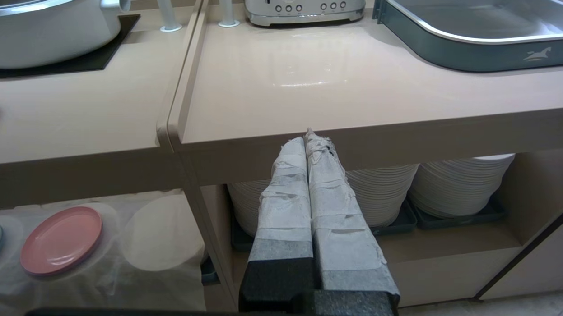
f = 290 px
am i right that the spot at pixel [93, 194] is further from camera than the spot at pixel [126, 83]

nope

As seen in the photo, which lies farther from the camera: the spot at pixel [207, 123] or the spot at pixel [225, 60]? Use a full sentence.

In terms of distance to the camera, between the spot at pixel [207, 123] and the spot at pixel [225, 60] the larger belongs to the spot at pixel [225, 60].

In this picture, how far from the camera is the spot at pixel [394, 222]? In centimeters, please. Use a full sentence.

The camera sees the spot at pixel [394, 222] at a depth of 84.1 cm.

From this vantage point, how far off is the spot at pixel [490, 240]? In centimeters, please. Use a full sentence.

The spot at pixel [490, 240] has a depth from the camera of 82.3 cm.

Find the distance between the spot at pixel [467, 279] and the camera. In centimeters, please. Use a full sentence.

In camera coordinates, the spot at pixel [467, 279] has a depth of 94.0 cm.

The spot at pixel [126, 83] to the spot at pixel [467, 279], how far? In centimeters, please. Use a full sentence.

The distance from the spot at pixel [126, 83] to the spot at pixel [467, 279] is 112.4 cm.

